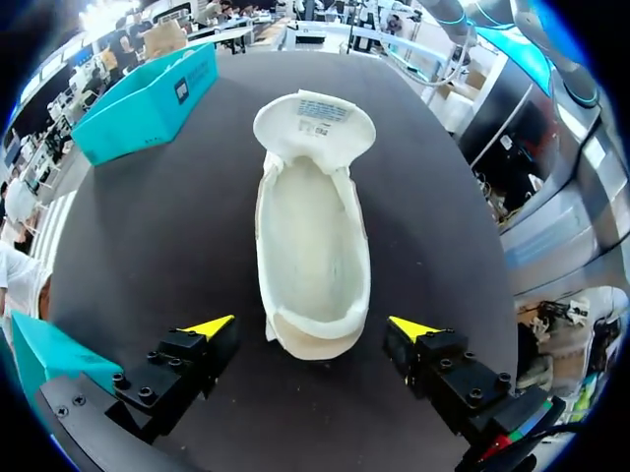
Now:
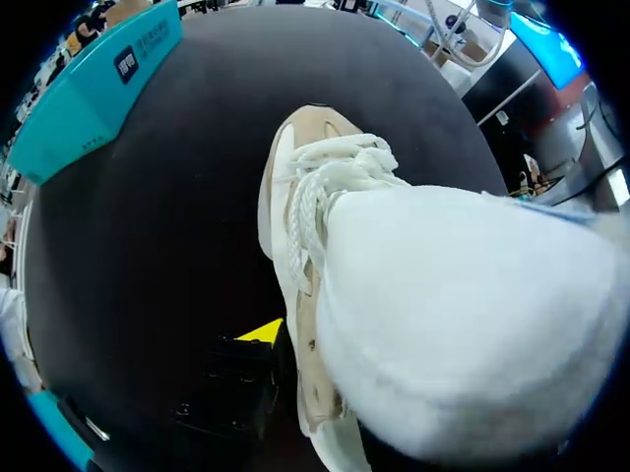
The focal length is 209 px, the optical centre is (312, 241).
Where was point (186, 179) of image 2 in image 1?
[222, 165]
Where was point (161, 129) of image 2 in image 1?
[207, 138]
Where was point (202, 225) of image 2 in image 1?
[229, 189]
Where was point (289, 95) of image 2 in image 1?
hidden
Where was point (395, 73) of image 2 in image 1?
[375, 103]
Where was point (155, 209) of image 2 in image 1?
[199, 180]
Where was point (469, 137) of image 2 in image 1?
[437, 145]
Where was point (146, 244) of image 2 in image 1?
[190, 198]
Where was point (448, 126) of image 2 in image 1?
[415, 137]
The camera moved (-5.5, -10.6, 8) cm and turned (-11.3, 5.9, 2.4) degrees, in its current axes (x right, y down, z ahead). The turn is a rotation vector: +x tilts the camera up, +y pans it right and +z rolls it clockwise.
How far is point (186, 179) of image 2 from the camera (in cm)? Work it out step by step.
In image 1: (222, 165)
Lens distortion: too large to triangulate
Depth by eye ≈ 16.6 cm
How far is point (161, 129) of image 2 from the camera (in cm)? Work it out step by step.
In image 1: (207, 138)
Lens distortion: too large to triangulate
Depth by eye ≈ 17.2 cm
